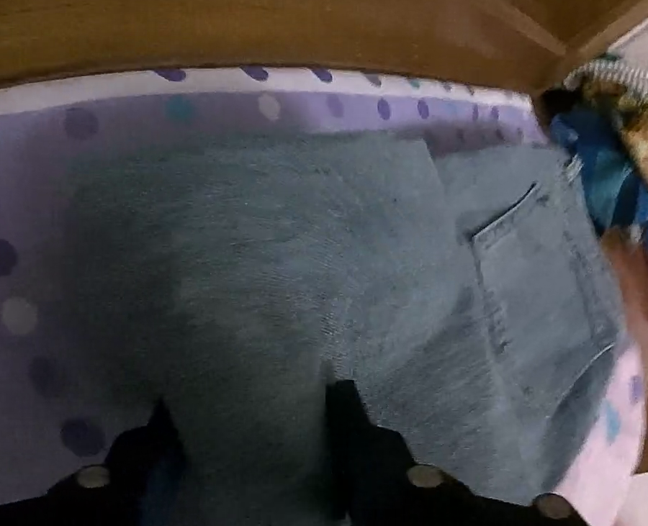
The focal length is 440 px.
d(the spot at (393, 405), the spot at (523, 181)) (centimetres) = 19.0
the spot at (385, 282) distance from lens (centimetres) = 15.8
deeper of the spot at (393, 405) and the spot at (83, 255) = spot at (393, 405)
